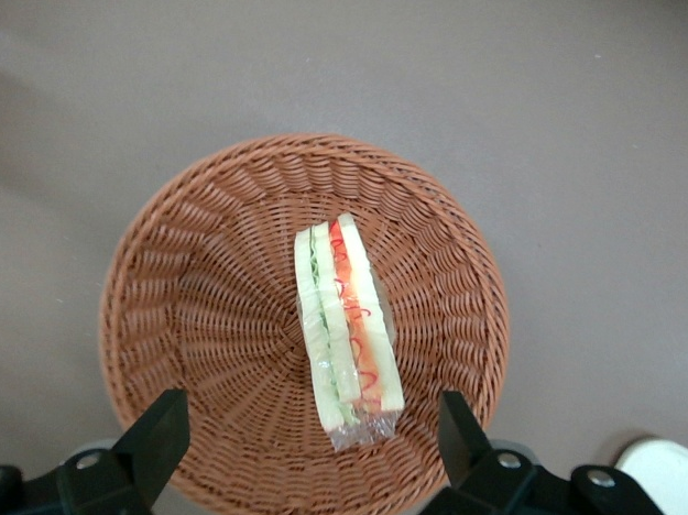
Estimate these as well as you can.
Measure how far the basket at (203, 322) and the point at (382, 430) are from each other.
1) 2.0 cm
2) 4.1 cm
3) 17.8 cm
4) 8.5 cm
3)
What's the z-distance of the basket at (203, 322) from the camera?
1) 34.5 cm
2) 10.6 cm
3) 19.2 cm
1)
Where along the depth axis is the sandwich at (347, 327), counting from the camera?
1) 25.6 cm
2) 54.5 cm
1)
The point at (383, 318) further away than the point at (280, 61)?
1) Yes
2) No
2)
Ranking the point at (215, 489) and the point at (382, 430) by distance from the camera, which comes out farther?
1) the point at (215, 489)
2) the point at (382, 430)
1)
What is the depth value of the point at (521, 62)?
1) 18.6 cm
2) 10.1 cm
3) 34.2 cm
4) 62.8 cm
3)
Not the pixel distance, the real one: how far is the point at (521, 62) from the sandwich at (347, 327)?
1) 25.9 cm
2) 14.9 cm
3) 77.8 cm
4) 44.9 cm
1)
